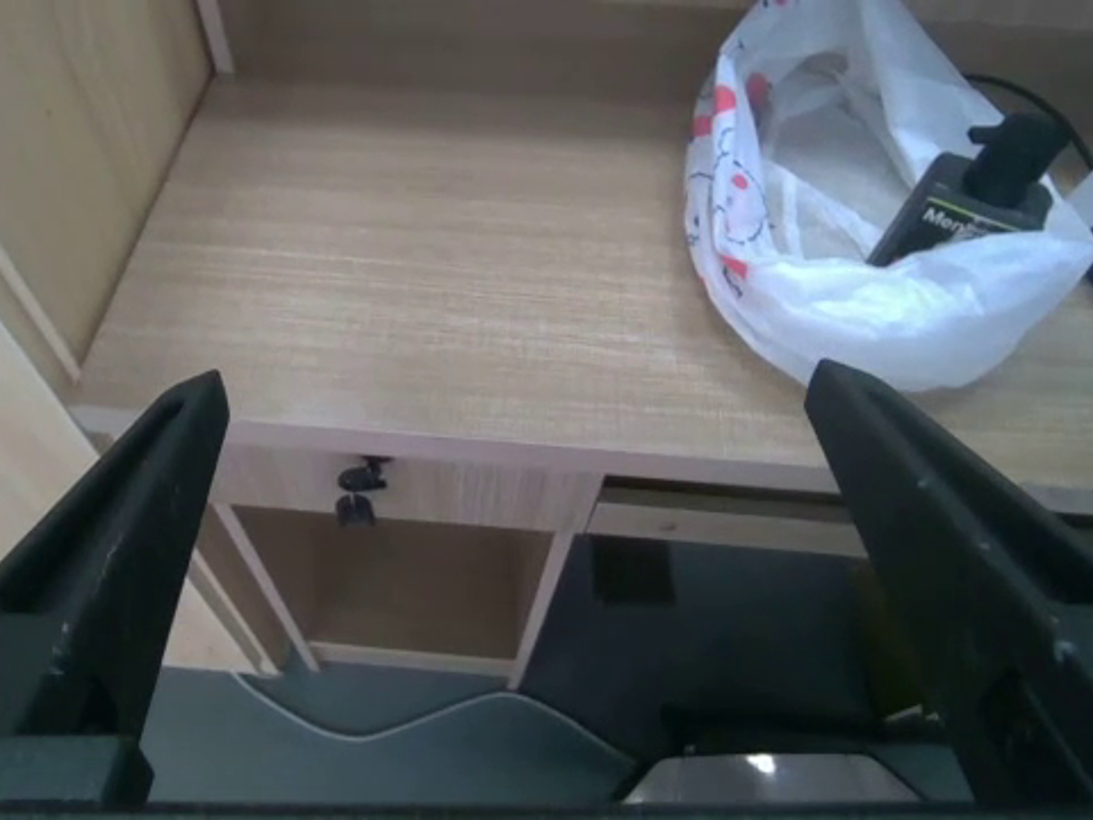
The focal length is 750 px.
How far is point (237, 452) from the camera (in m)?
0.477
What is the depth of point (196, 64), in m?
0.564
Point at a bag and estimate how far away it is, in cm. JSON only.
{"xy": [855, 297], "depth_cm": 39.2}
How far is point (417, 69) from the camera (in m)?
0.603
